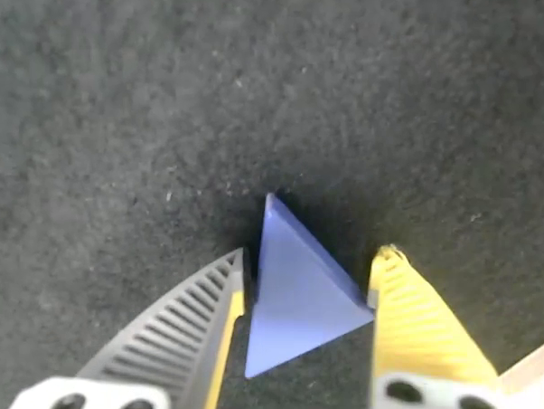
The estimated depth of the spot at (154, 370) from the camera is 8.3 centimeters.
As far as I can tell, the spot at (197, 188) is 10.5 centimeters from the camera.
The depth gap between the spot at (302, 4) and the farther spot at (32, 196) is 2.4 centimeters.
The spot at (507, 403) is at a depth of 7.3 centimeters.
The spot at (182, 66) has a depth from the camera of 8.8 centimeters.
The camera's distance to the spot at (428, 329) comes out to 9.3 centimeters.
